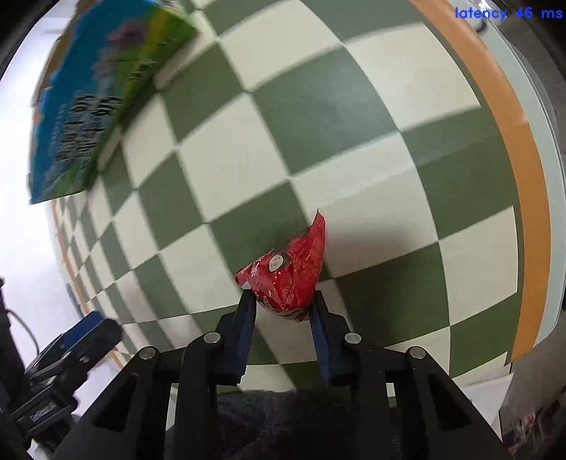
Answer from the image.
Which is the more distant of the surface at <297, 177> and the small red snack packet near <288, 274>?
The surface at <297, 177>
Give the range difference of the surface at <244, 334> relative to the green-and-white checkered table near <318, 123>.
Approx. -4.8 centimetres
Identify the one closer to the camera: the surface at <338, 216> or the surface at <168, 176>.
The surface at <338, 216>
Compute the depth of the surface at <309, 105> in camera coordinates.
Approx. 13.1 centimetres
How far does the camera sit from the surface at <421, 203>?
Approx. 12.2 centimetres
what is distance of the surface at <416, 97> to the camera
Approx. 10.3 centimetres
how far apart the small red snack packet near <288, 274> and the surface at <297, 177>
Approx. 7.4 centimetres
